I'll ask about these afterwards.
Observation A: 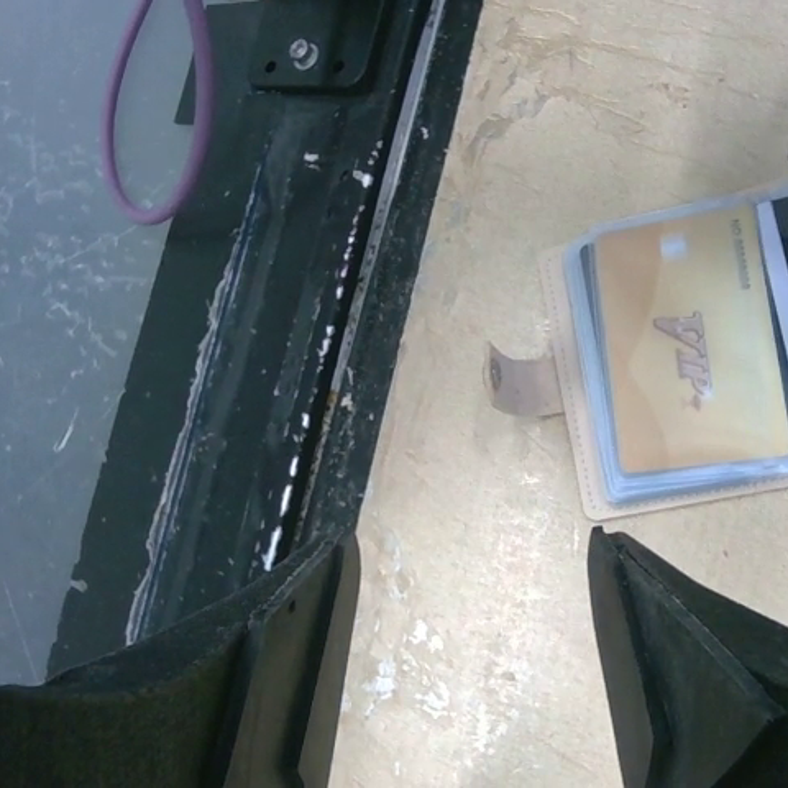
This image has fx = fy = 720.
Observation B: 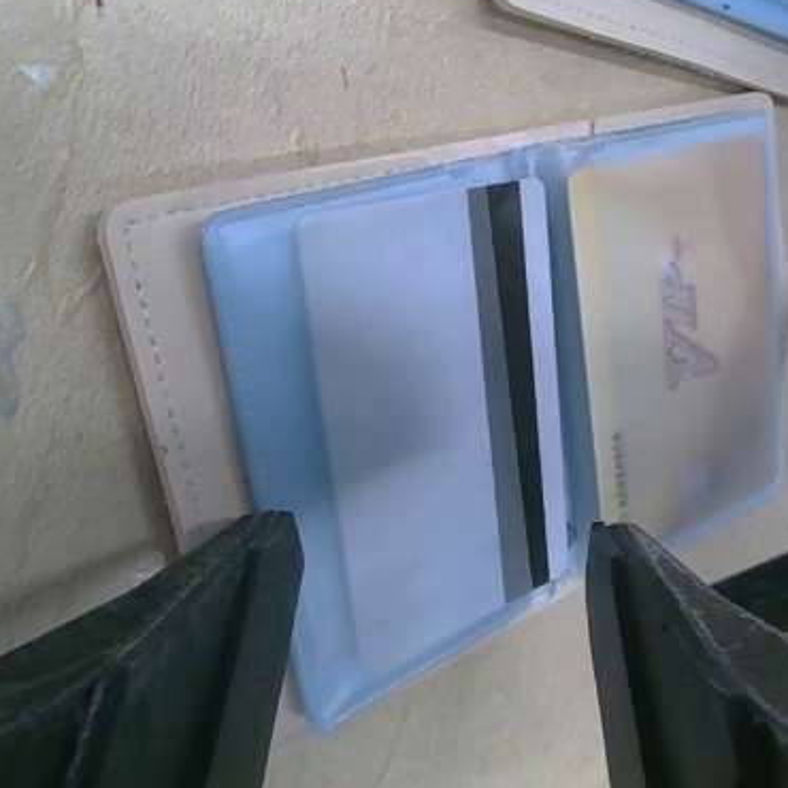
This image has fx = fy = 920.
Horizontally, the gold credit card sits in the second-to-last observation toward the right.
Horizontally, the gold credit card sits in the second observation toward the right.
